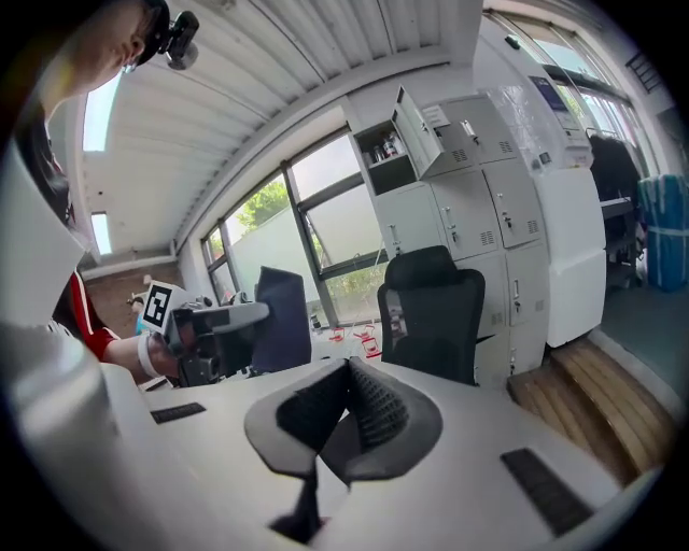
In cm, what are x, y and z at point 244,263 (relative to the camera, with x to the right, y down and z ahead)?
(-166.3, -24.3, 241.0)

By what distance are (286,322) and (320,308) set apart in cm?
183.1

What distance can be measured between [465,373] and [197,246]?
4345mm

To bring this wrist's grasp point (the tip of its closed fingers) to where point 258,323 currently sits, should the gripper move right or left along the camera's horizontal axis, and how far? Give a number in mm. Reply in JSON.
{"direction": "left", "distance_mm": 108}

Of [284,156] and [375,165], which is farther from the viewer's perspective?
[284,156]

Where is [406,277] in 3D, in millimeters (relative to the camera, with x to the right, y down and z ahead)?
(292, -4, 770)

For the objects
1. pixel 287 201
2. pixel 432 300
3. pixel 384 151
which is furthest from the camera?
pixel 287 201

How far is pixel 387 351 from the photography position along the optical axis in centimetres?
82.4

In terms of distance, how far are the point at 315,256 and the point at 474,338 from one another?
1.70 metres

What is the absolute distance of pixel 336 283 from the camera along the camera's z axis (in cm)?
191.2

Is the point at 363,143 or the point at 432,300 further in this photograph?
the point at 363,143

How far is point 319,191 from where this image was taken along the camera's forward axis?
1.68 meters

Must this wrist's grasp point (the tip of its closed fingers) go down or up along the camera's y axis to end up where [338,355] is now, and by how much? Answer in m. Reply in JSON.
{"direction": "down", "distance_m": 0.605}

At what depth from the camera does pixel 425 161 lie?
0.62 metres

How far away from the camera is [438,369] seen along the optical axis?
0.61 metres

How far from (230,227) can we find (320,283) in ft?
6.59

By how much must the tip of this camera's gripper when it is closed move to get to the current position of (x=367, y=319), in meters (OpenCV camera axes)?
(0.251, 0.428, 1.754)

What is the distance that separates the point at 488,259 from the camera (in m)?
0.69

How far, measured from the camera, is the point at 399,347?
0.79 m

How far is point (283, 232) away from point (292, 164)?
0.91 m

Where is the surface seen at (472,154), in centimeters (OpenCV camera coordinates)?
(65.0, -64.2, 59.8)

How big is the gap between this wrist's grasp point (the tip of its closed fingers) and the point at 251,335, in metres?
0.14

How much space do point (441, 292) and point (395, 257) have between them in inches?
11.28

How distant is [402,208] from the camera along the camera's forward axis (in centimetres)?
79.6

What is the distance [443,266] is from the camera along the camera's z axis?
0.64m

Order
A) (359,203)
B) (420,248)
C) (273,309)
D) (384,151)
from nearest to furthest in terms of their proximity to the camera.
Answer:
(273,309) < (420,248) < (384,151) < (359,203)

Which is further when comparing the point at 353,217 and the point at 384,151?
the point at 353,217
